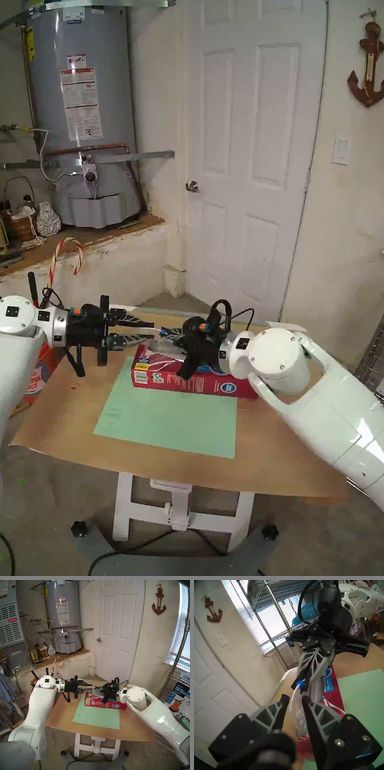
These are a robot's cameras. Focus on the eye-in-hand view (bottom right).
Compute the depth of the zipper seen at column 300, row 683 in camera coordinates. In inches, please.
5.2 inches
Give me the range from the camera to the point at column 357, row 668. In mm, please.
293 millimeters
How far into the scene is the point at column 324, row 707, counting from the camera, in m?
0.090 meters
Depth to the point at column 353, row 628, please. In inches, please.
40.6 inches
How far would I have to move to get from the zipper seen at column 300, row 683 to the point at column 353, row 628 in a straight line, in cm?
134.5 centimeters
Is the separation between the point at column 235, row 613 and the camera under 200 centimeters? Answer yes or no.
Yes
